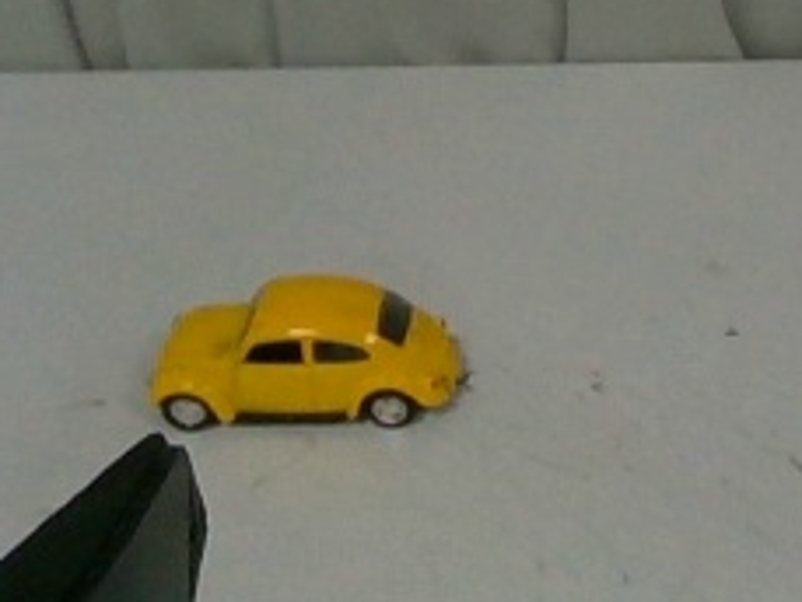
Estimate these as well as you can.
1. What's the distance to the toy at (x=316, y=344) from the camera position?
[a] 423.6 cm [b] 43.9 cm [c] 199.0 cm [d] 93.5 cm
b
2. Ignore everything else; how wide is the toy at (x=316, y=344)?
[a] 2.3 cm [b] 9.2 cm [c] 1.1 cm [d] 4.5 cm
d
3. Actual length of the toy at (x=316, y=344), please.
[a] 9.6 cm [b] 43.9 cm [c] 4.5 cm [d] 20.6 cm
a
